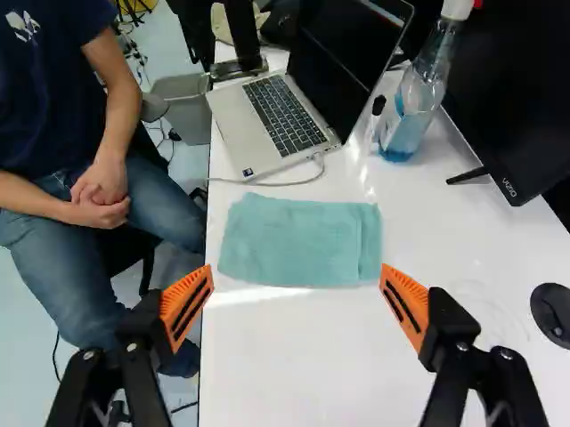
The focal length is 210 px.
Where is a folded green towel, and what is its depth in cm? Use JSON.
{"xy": [299, 239], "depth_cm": 32.9}
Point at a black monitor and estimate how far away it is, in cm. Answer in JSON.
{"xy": [534, 108], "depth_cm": 26.2}
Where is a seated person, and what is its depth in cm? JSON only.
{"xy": [107, 190], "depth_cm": 52.6}
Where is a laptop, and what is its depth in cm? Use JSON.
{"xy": [280, 116], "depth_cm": 47.2}
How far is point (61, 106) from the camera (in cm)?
49.0
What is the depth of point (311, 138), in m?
0.437
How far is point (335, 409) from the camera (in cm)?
24.3
